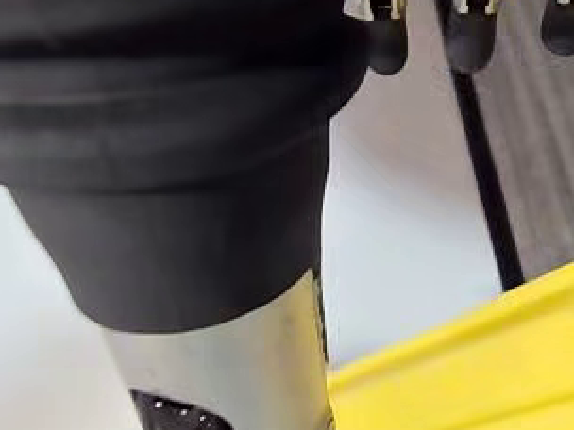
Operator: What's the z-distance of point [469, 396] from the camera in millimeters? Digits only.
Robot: 291
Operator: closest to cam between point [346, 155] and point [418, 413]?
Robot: point [418, 413]
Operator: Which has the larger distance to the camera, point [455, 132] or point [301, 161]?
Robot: point [455, 132]
